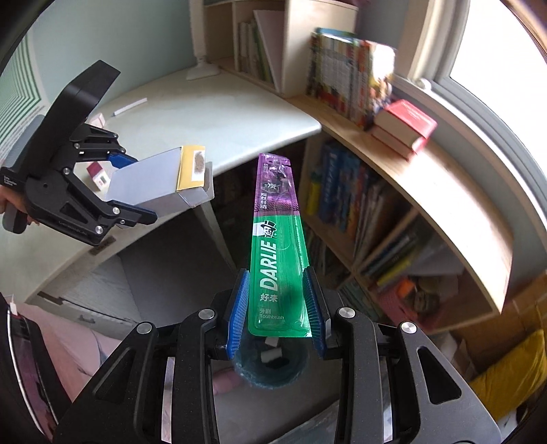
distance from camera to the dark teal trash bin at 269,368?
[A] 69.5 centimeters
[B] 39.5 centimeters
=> [A] 69.5 centimeters
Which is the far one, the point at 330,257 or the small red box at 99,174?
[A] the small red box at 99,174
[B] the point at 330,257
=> [B] the point at 330,257
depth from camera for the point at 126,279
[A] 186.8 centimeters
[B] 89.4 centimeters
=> [B] 89.4 centimeters
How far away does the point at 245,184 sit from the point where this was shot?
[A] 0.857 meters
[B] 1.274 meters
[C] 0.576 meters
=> [A] 0.857 meters
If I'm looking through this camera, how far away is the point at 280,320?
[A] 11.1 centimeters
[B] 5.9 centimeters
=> [A] 11.1 centimeters
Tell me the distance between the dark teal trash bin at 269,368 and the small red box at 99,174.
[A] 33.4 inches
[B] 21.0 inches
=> [A] 33.4 inches
